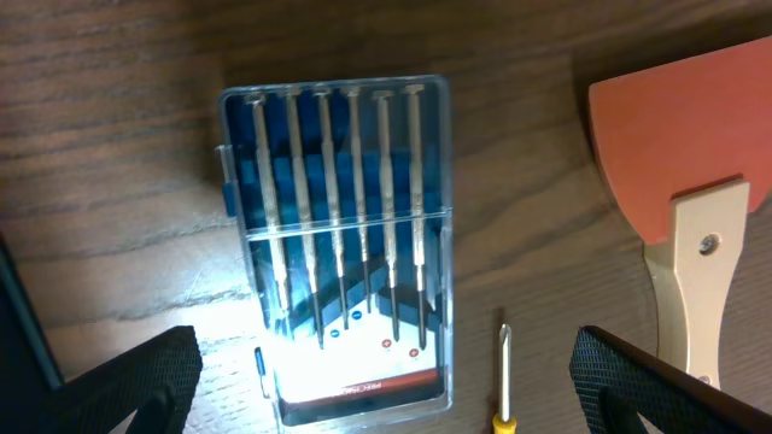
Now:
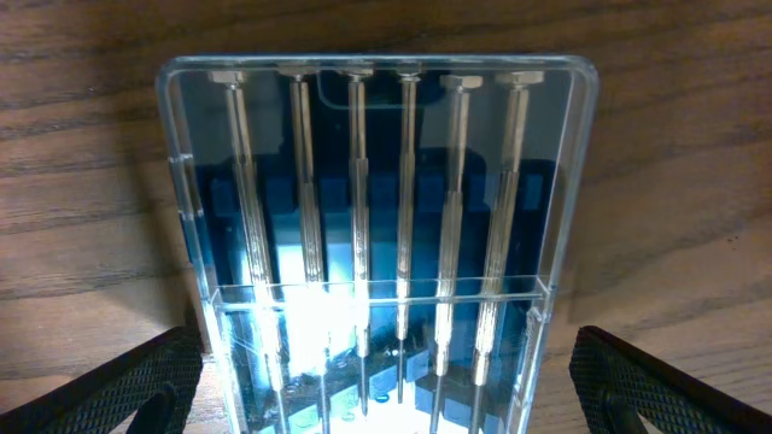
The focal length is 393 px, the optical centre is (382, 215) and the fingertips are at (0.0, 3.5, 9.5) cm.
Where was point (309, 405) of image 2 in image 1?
[307, 318]
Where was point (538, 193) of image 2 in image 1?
[434, 156]
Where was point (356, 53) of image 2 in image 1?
[320, 80]
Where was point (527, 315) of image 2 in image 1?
[441, 236]
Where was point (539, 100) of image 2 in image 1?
[424, 101]
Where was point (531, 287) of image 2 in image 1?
[439, 210]
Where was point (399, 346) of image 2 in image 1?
[364, 267]
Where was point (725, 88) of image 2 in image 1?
[527, 98]
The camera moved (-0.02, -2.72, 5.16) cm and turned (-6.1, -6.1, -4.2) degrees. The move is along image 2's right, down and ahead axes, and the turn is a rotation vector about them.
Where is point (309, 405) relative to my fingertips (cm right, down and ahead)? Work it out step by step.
Same point in image 1: (307, 318)
Lens distortion: small
Corrected for the turn = (307, 318) rotated by (6.1, 6.1, 4.2) degrees = (345, 269)
Disparity in y = 269 - 405 = -136 px
Pixels from centre = 269 - 215 = 54 px
Depth = (focal length · move down - pixels from centre · move ahead) / disparity = (393 · (-2.72) - 54 · 5.16) / (-136) = (-1068.96 - 278.64) / (-136) = -1347.6 / (-136) = 9.9 cm
Right of the camera = (x - centre x) · depth / focal length = (309 - 382) · 9.9 / 393 = -1.8 cm
Down from the camera = (y - centre y) · depth / focal length = (405 - 215) · 9.9 / 393 = 4.8 cm
From the fingertips = (right, down, depth) - fingertips = (-1.8, 4.8, 9.9) - (0.0, 3.5, 9.5) = (-1.8, 1.3, 0.4) cm
Between the fingers? maybe
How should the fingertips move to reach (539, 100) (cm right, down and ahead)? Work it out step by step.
Same point in image 1: (424, 101)
Lens distortion: small
Corrected for the turn = (424, 101) rotated by (6.1, 6.1, 4.2) degrees = (480, 57)
Disparity in x = 480 - 539 = -59 px
Pixels from centre = 480 - 382 = 98 px
Depth = (focal length · move right - pixels from centre · move ahead) / disparity = (393 · (-0.02) - 98 · 5.16) / (-59) = (-7.86 - 505.68) / (-59) = -513.54 / (-59) = 8.7 cm
Right of the camera = (x - centre x) · depth / focal length = (539 - 382) · 8.7 / 393 = 3.5 cm
Down from the camera = (y - centre y) · depth / focal length = (100 - 215) · 8.7 / 393 = -2.5 cm
From the fingertips = (right, down, depth) - fingertips = (3.5, -2.5, 8.7) - (0.0, 3.5, 9.5) = (3.5, -6.0, -0.8) cm
Between the fingers? no
